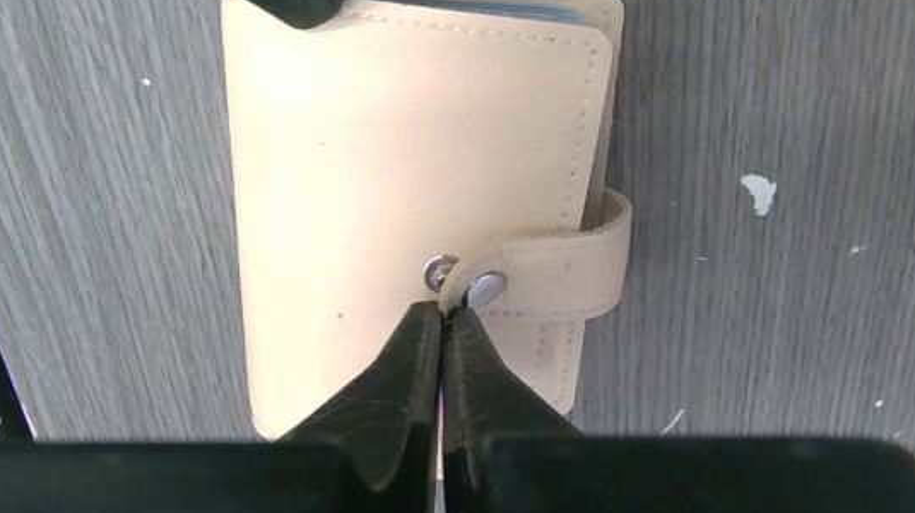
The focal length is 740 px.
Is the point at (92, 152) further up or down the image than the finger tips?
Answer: The point at (92, 152) is further up in the image.
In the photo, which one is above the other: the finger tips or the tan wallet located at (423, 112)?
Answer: In the photo, the tan wallet located at (423, 112) is above the finger tips.
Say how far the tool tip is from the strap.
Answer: Distance is 0.028 m.
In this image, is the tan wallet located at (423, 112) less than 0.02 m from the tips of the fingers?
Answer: no
